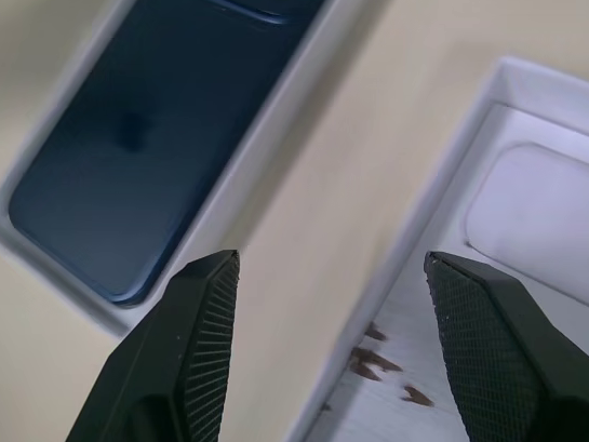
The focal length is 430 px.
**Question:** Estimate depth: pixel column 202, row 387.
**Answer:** 6.8 cm

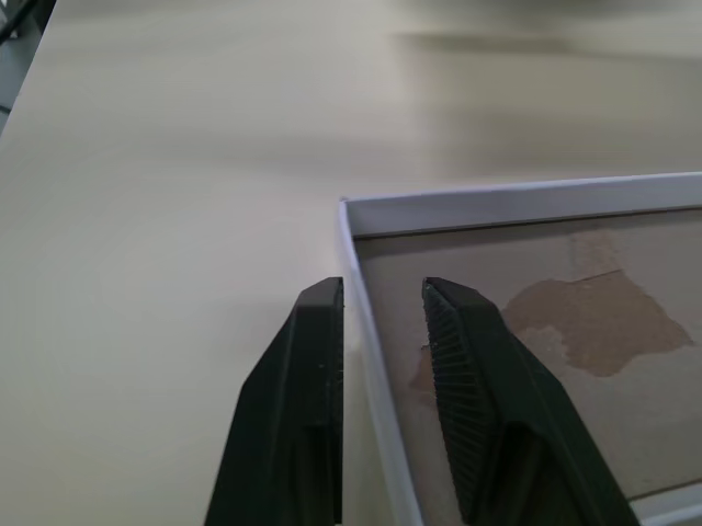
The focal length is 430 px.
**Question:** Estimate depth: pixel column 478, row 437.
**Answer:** 6.3 cm

